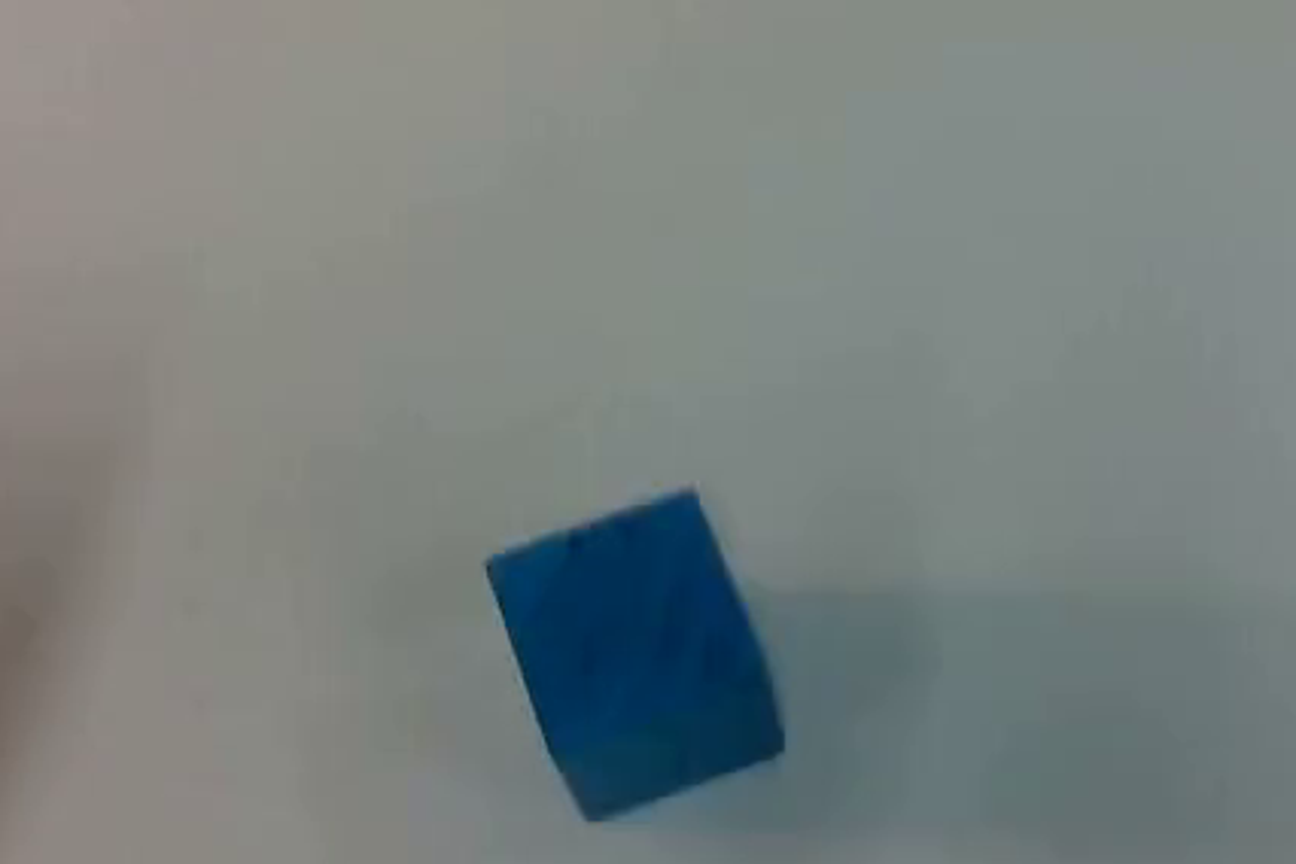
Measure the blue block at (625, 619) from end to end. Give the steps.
Real size ≈ 6.4 cm
Endpoints: (591, 523), (686, 786)
Size in pixels = √((686 − 591)² + (786 − 523)²) = 280 px
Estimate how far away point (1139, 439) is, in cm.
46.1
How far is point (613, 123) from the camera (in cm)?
51.1
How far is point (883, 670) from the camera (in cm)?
43.7
